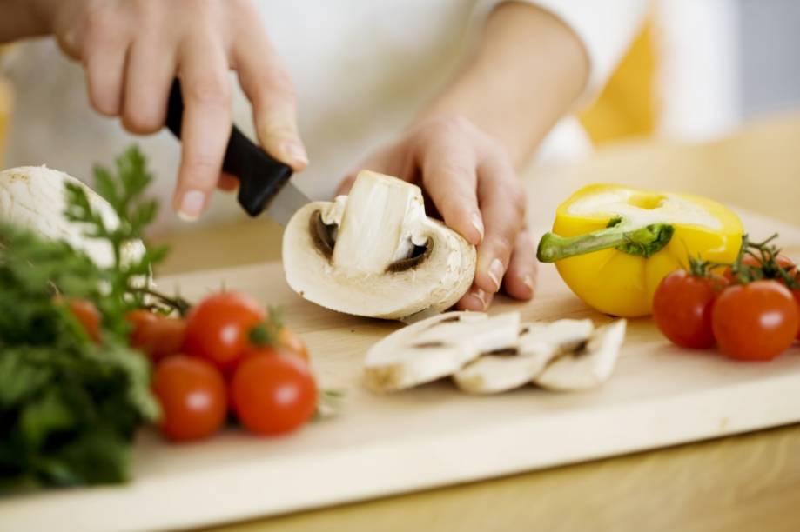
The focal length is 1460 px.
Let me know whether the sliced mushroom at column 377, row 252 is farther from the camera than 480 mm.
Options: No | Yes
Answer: Yes
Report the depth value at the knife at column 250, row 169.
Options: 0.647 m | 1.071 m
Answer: 0.647 m
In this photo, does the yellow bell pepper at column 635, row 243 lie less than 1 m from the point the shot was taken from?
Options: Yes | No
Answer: Yes
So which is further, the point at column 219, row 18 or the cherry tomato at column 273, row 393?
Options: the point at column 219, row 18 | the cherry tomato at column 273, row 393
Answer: the point at column 219, row 18
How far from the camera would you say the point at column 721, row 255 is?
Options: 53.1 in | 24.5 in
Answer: 24.5 in
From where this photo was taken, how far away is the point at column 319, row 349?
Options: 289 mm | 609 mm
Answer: 609 mm
